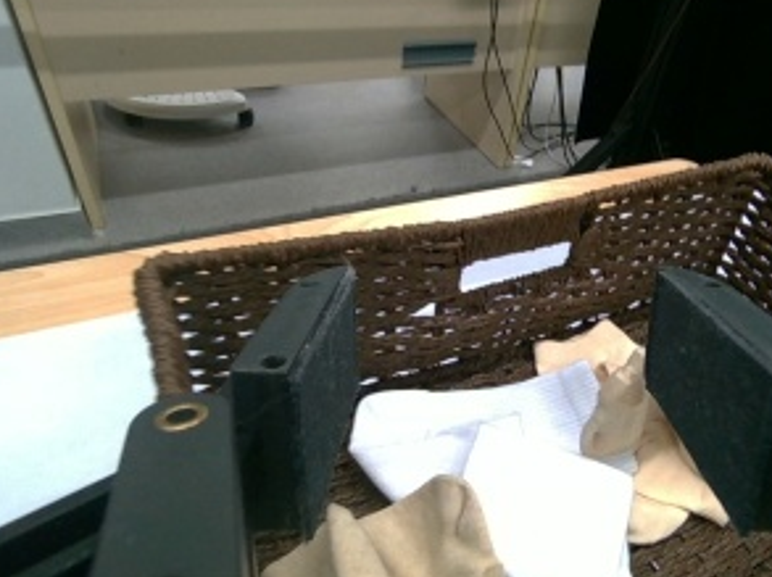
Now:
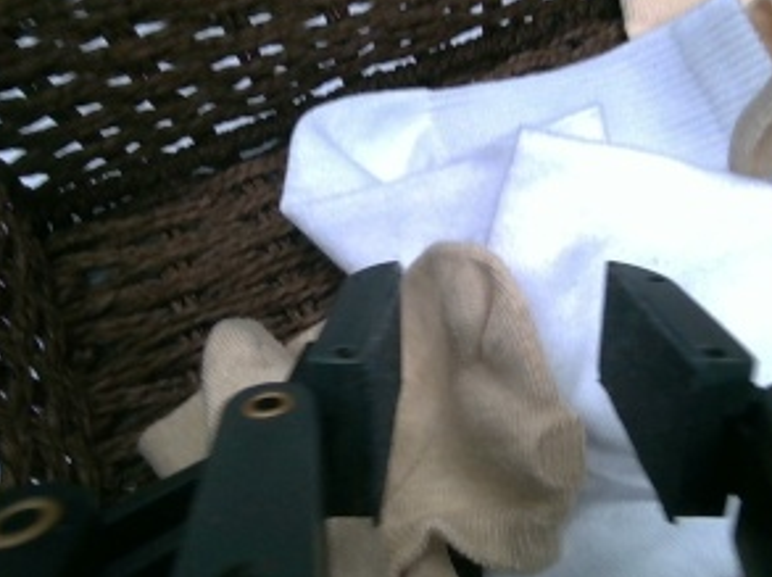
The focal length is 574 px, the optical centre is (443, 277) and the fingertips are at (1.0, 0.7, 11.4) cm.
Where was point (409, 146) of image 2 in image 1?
[417, 423]
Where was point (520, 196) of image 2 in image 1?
[477, 457]
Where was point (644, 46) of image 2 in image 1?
[544, 380]
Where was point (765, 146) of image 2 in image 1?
[596, 443]
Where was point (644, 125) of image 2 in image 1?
[543, 424]
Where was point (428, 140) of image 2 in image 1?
[427, 421]
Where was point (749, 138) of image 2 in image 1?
[587, 439]
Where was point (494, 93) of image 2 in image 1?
[464, 398]
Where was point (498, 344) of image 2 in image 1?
[466, 525]
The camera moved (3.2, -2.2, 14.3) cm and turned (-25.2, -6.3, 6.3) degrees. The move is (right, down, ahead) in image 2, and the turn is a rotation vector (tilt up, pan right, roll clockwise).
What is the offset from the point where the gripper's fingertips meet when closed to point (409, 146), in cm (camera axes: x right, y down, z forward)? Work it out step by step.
Match in image 1: (417, 423)
Lens distortion: small
With the camera's turn undone = (417, 423) rotated by (25.2, 6.3, -6.3) degrees = (483, 165)
Shift in x = 483 - 409 = 74 px
Pixels from centre = 483 - 443 = 40 px
Depth = (focal length * move right - pixels from centre * move ahead) / shift = (574 * 3.2 - 40 * 14.3) / 74 = (1836.8 - 572) / 74 = 1264.8 / 74 = 17.1 cm
Right of the camera = (x - centre x) * depth / focal length = (409 - 443) * 17.1 / 574 = -1.0 cm
Down from the camera = (y - centre y) * depth / focal length = (146 - 277) * 17.1 / 574 = -3.9 cm
Offset = (right, down, depth) - fingertips = (-1.0, -3.9, 17.1) - (1.0, 0.7, 11.4) = (-2.0, -4.6, 5.7) cm
Between the fingers? no
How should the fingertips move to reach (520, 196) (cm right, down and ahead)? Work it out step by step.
Match in image 1: (477, 457)
Lens distortion: small, but there's too little parallax to triangulate reliably
Estimated depth ≈ 12.9 cm
Right of the camera = (x - centre x) * depth / focal length = (520 - 443) * 12.9 / 574 = 1.7 cm
Down from the camera = (y - centre y) * depth / focal length = (196 - 277) * 12.9 / 574 = -1.8 cm
Offset = (right, down, depth) - fingertips = (1.7, -1.8, 12.9) - (1.0, 0.7, 11.4) = (0.7, -2.5, 1.5) cm
Between the fingers? no
